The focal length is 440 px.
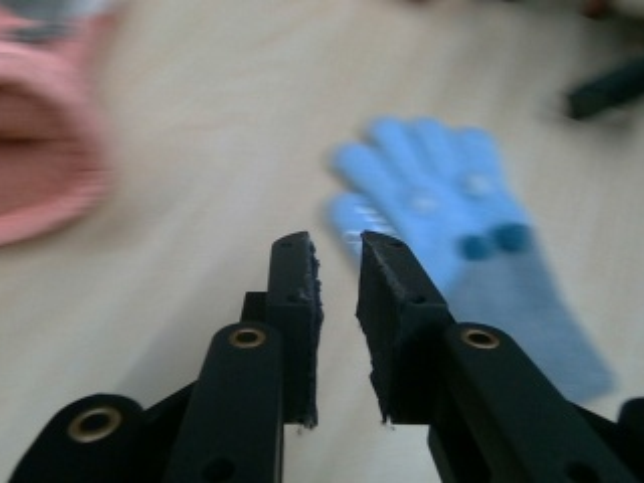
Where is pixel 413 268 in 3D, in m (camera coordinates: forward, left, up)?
(0.091, -0.019, -0.006)

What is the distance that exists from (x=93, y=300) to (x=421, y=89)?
17.9cm

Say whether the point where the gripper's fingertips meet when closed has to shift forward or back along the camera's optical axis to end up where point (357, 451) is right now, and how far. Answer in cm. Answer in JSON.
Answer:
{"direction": "forward", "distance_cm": 2.8}

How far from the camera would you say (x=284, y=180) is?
185 millimetres

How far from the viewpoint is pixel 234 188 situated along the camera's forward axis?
0.587ft

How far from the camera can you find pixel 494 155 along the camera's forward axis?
205mm

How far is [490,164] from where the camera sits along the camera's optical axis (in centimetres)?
20.0

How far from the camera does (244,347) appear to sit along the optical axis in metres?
0.069

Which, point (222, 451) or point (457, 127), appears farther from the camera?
point (457, 127)

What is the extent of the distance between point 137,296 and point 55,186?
46 mm

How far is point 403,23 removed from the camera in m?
0.245

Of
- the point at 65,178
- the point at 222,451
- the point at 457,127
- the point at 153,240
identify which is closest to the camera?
the point at 222,451

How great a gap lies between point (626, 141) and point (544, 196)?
6.7cm

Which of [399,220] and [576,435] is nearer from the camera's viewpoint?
[576,435]

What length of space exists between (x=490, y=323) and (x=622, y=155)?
128 millimetres

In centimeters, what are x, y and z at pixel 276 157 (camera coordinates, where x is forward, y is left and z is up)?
(18.9, 2.0, 3.6)

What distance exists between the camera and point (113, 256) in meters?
0.157

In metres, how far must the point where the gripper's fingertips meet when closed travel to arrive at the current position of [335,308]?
0.052

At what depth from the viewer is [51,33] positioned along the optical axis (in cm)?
15.0

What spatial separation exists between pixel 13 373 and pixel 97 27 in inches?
6.04

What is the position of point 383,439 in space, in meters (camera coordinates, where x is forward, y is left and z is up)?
(0.145, -0.020, -0.066)

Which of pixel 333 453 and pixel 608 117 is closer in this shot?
pixel 333 453

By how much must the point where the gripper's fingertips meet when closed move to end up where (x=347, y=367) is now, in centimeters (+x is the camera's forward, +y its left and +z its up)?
(4.0, -0.5, -3.6)

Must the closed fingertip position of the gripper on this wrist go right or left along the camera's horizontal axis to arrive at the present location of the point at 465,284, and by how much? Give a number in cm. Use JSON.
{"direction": "right", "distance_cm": 5.2}

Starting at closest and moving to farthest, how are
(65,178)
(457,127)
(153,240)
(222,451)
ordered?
(222,451) < (65,178) < (153,240) < (457,127)

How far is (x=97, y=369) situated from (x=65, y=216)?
5.2 cm

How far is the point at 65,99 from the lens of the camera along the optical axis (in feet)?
0.396
